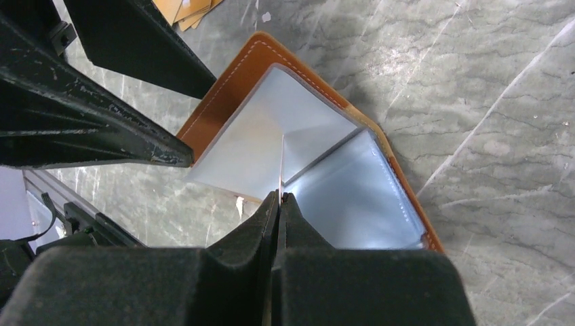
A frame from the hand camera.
> How much farther forward along the gripper's axis is the card holder at x=264, y=53 than the fingertips?
About 41mm.
> does the gripper's pointing line pass within 30mm of the card holder at x=264, y=53
No.
